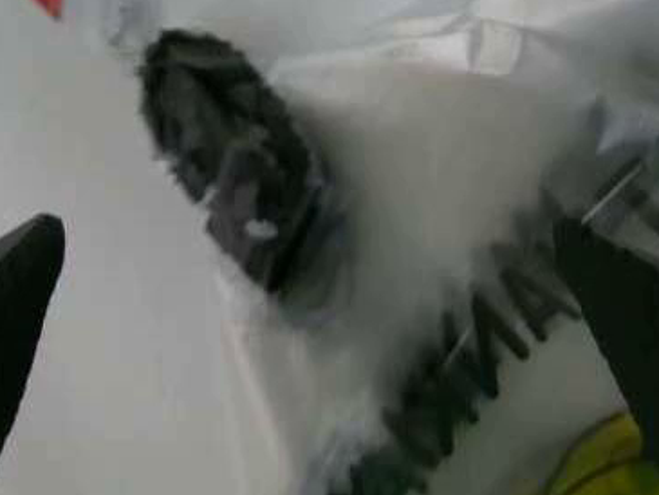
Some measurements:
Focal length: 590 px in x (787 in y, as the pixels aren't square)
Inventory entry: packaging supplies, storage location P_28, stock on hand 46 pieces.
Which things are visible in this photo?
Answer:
Whitish plastic bag, dark oval shape, dark markings, yellow object, two black gripper fingers
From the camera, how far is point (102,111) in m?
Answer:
About 0.304 m
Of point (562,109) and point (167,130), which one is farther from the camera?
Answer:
Point (167,130)
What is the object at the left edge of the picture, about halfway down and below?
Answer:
It appears to be a black finger of the gripper.
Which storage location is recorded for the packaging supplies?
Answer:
The recorded storage location is P_28.
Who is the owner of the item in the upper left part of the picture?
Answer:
The photo does not show who owns that item.
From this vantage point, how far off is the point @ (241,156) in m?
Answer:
About 0.254 m
